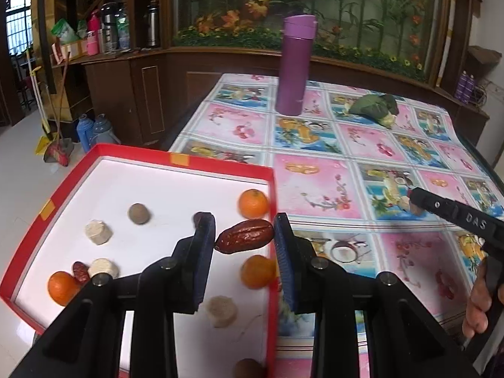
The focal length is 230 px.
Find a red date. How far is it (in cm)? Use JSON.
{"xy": [245, 236], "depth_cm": 11.4}
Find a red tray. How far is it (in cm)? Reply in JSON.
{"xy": [134, 154], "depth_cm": 29.9}
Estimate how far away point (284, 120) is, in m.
0.479
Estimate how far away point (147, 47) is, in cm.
134.7
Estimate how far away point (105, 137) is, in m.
1.362
